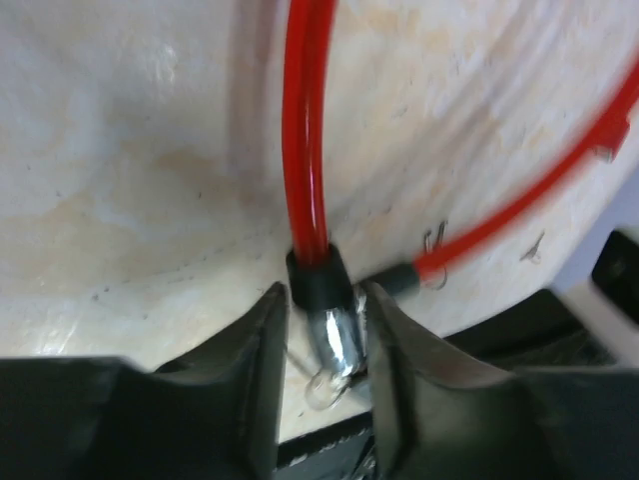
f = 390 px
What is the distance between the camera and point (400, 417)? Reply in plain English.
It's 77 millimeters away.
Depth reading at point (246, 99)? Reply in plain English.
122 millimeters or so.
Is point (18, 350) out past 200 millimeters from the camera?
Nope
